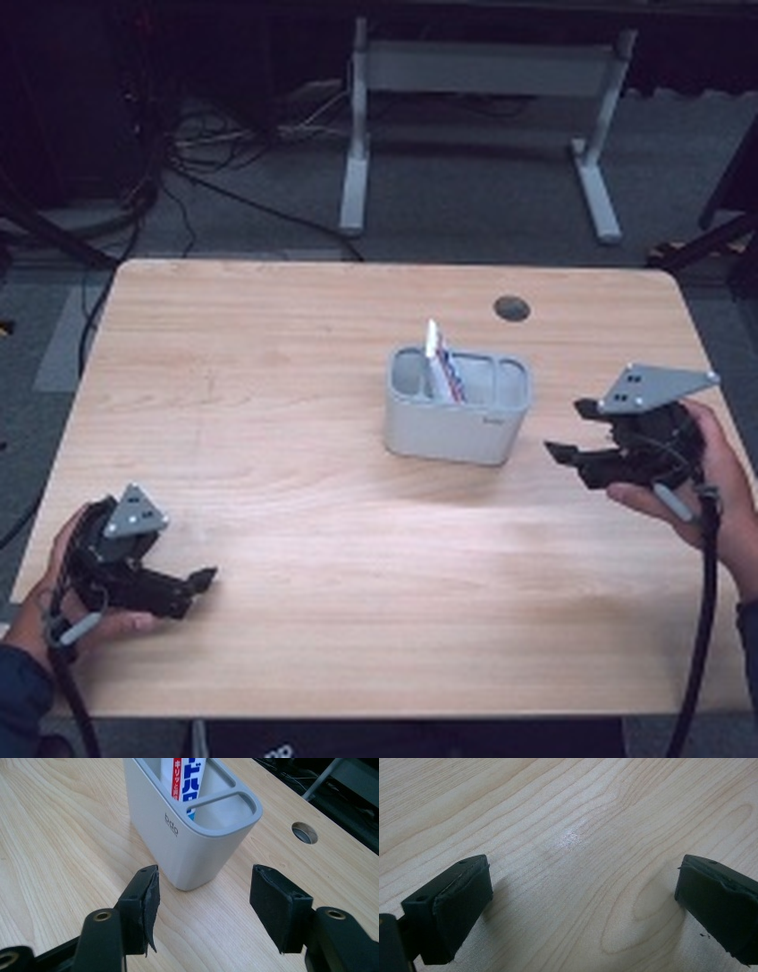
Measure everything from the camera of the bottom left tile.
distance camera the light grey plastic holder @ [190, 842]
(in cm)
The depth is 15.0 cm.
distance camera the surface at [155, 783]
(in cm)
The depth is 15.4 cm.
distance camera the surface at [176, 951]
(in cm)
The depth is 20.0 cm.
